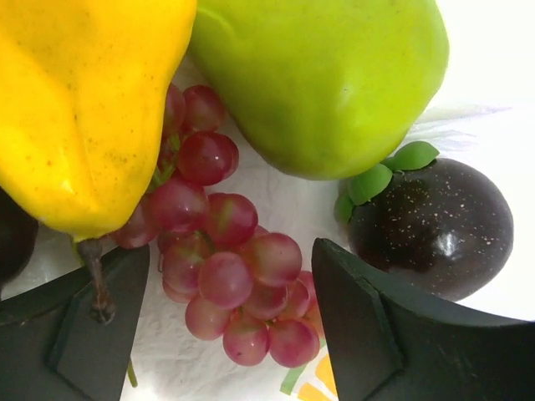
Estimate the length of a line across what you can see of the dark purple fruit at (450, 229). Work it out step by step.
Physical size ~ 5.8 cm
Opposite edges: (377, 195), (508, 257)
Size in the image = sqrt((508 - 377)**2 + (257 - 195)**2) = 145 px
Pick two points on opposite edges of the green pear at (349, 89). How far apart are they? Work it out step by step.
Physical size ~ 7.3 cm
Opposite edges: (215, 89), (437, 89)
Size in the image = 437 - 215 = 222 px
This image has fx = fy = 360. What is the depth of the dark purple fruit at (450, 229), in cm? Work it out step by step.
Depth = focal length * physical size / size in the image = 360 * 5.8 / 145 = 14.4 cm
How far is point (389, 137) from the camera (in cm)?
11.5
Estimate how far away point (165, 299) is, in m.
0.16
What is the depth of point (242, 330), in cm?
13.6
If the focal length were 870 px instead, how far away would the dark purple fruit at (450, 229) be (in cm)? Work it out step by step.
Depth = focal length * physical size / size in the image = 870 * 5.8 / 145 = 34.8 cm
